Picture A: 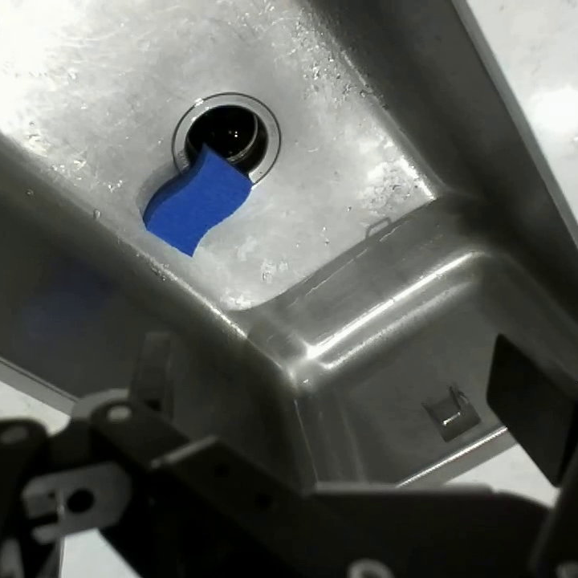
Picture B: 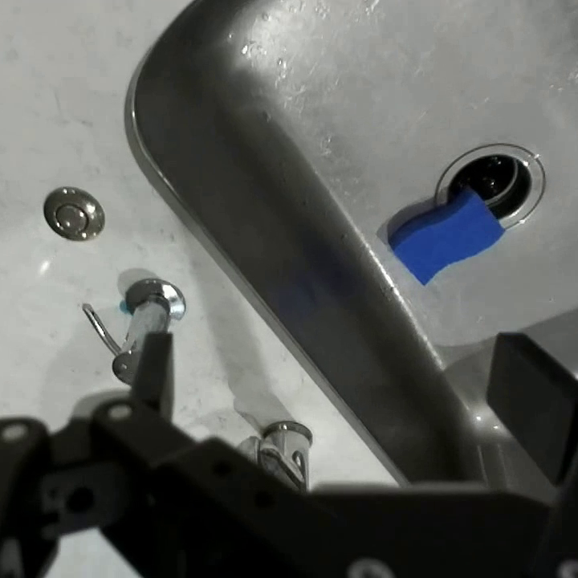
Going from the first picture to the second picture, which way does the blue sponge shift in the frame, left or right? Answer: right
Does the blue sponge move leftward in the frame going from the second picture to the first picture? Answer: yes
